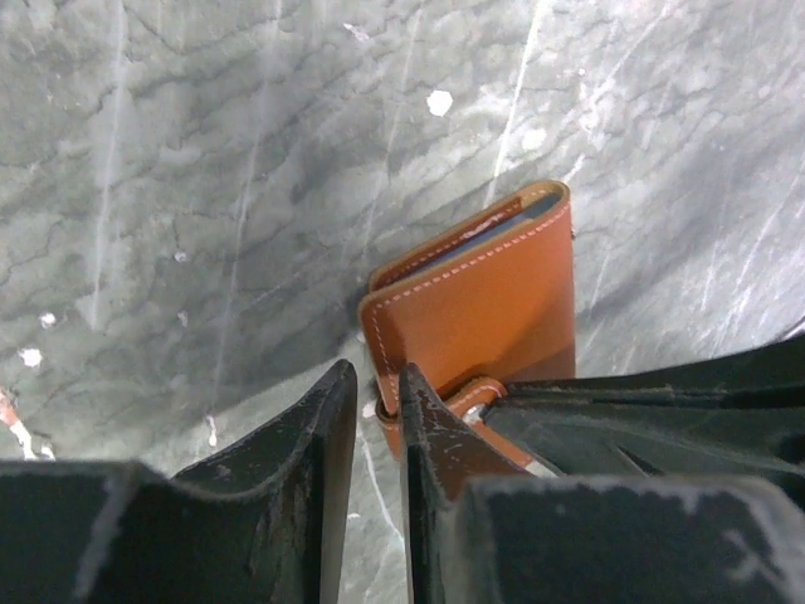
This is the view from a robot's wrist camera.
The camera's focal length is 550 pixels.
1.4 inches forward along the gripper axis — would that still leave it short of the brown card holder at (468, 302)?
No.
Is the gripper pointing at the brown card holder at (468, 302) tightly enough, meaning within 2 inches?
Yes.
